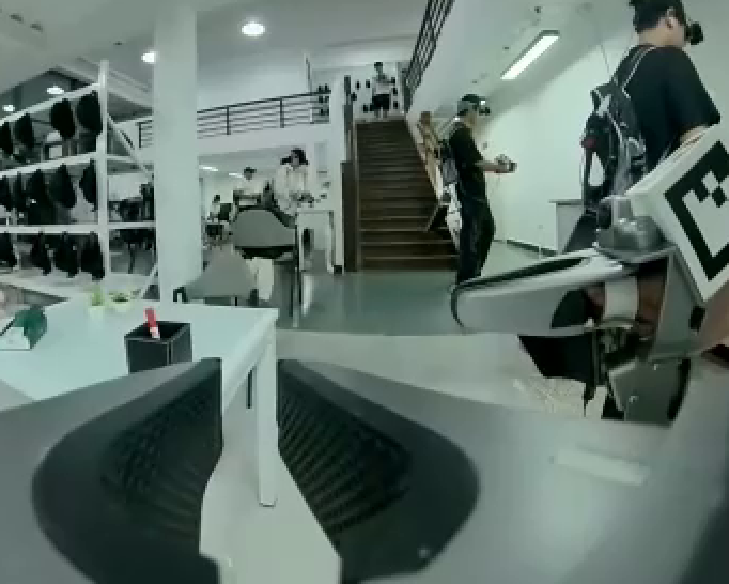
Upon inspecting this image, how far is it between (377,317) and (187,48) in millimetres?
2308

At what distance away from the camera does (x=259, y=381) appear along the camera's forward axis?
38.30 inches

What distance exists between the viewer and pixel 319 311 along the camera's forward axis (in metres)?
2.446

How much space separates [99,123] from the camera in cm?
112.2

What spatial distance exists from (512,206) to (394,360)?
3.976 metres

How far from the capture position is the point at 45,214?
1.477 meters

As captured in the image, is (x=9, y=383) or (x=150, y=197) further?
(x=150, y=197)

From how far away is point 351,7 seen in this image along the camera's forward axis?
4.604m

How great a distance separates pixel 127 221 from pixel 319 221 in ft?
8.252

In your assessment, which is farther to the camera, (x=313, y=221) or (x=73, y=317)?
(x=313, y=221)

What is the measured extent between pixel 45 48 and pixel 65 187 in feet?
6.005

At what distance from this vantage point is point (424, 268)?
392.9cm

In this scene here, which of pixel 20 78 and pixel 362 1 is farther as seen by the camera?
pixel 362 1

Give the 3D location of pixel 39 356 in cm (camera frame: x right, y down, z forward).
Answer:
(-68.1, 19.6, 49.2)

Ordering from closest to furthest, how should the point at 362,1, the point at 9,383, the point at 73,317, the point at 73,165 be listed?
the point at 9,383 → the point at 73,317 → the point at 73,165 → the point at 362,1

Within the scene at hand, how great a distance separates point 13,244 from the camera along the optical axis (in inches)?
53.24

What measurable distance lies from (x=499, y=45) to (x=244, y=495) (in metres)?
4.352

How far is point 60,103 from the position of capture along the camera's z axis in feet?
3.411

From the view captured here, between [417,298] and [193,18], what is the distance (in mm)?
2815

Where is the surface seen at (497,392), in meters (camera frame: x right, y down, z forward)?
(0.764, 0.581, 1.951)

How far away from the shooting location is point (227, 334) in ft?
2.577

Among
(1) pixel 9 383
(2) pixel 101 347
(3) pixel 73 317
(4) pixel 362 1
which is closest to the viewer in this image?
(1) pixel 9 383

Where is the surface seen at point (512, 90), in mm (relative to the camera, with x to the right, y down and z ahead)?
(2373, -2749, 4287)
